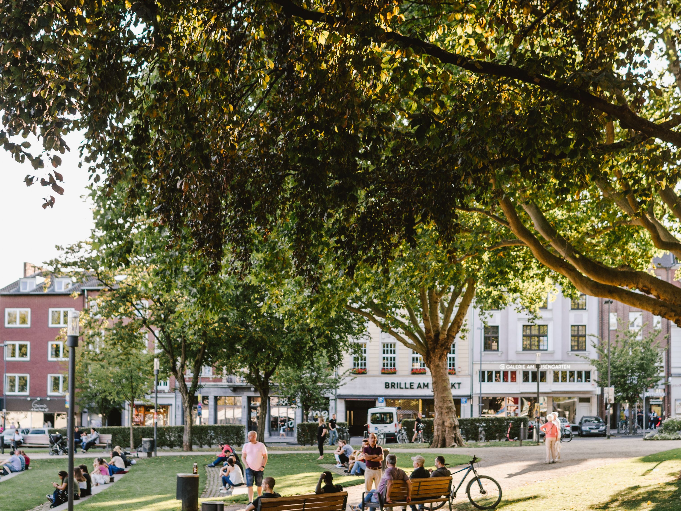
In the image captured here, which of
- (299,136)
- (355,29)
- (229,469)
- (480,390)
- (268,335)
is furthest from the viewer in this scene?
(480,390)

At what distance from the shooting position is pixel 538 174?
411 inches

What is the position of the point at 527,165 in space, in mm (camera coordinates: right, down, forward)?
(2276, -1104, 9785)

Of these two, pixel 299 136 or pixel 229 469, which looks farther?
pixel 229 469

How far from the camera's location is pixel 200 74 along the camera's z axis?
9659 millimetres

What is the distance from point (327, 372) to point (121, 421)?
810 inches

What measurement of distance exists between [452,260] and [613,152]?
581cm

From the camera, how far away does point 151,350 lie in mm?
63074

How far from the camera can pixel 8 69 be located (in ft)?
27.4

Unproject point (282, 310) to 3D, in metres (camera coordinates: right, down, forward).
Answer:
(-1.94, 1.85, 27.18)

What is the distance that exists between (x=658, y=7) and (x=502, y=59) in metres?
3.29

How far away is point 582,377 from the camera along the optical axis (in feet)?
193

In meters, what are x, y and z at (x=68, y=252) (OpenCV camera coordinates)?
(-11.80, -0.10, 36.19)

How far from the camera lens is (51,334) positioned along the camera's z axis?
218 feet

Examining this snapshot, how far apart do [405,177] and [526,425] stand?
1262 inches

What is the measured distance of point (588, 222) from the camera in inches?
863

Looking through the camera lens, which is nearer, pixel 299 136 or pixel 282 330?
pixel 299 136

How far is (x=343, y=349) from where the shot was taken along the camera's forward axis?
4640 cm

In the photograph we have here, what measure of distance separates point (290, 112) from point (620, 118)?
12.3 ft

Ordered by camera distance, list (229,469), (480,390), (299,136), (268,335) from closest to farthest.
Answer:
(299,136) < (229,469) < (268,335) < (480,390)

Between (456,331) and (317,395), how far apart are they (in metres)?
21.1

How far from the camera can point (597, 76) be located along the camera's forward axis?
8.57 meters

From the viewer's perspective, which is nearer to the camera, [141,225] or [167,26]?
[167,26]
